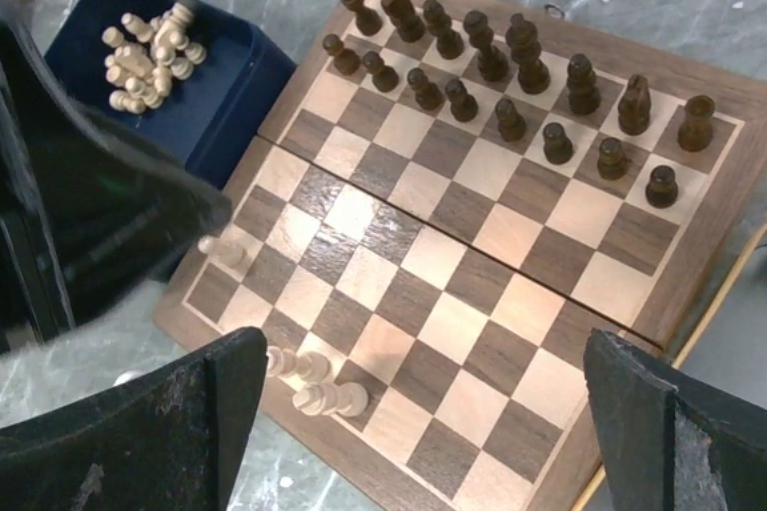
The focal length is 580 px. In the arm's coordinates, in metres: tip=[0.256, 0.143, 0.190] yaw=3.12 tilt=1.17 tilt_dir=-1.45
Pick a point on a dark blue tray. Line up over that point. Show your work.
Dark blue tray: at (245, 89)
Where the gripper would land: (534, 388)
Error right in the image ≈ -0.172 m
Error up in the image ≈ 0.189 m
Image right, in the arm's axes = (cos(yaw), sin(yaw)) = (cos(3.12), sin(3.12)) = (-1.000, 0.022)
Image up, in the arm's axes = (-sin(yaw), cos(yaw)) = (-0.022, -1.000)
Move = error right × image right + error up × image up = -0.172 × (-1.000, 0.022) + 0.189 × (-0.022, -1.000) = (0.168, -0.193) m
New position = tip + move = (0.256, 0.143) + (0.168, -0.193) = (0.424, -0.050) m
Length of the move = √(0.168² + (-0.193)²) = 0.256 m
Lined up before the move (within 0.02 m)? 0.256 ≥ 0.02, so no
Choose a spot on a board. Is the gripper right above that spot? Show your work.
Board: at (554, 228)
Where the gripper would land: (534, 388)
Error right in the image ≈ 0.014 m
Error up in the image ≈ 0.084 m
Image right, in the arm's axes = (cos(yaw), sin(yaw)) = (cos(3.12), sin(3.12)) = (-1.000, 0.022)
Image up, in the arm's axes = (-sin(yaw), cos(yaw)) = (-0.022, -1.000)
Move = error right × image right + error up × image up = 0.014 × (-1.000, 0.022) + 0.084 × (-0.022, -1.000) = (-0.016, -0.084) m
New position = tip + move = (0.256, 0.143) + (-0.016, -0.084) = (0.240, 0.059) m
Length of the move = √((-0.016)² + (-0.084)²) = 0.086 m
Lined up (within 0.02 m)? 0.086 ≥ 0.02, so no
